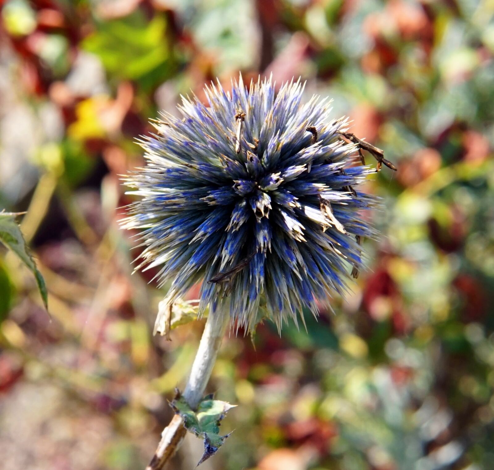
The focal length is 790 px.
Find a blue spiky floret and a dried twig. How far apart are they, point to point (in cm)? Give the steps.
Blue spiky floret: at (251, 203), depth ≈ 14.8 cm
Dried twig: at (369, 149), depth ≈ 14.4 cm
Offset in the image plane ≈ 2.3 cm
Depth offset = 14.8 - 14.4 = 0.4 cm
Distance = √(offset in the image plane² + depth offset²) = √(2.3² + 0.4²) = 2.3 cm
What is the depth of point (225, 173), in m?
0.151
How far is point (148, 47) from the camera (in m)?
0.217
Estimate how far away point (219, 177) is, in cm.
15.2
